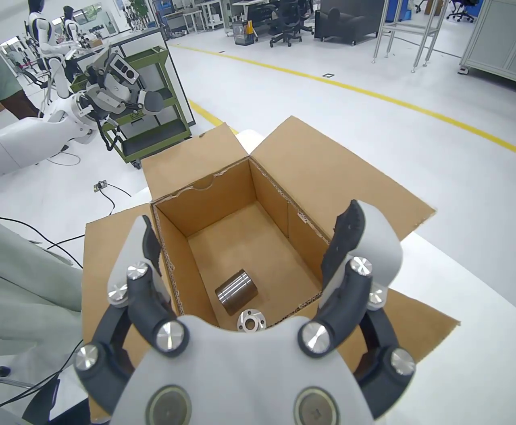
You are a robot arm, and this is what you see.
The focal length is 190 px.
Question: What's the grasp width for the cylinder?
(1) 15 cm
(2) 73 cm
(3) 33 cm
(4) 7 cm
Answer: (4) 7 cm

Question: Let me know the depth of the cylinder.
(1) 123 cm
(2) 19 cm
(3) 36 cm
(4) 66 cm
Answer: (3) 36 cm

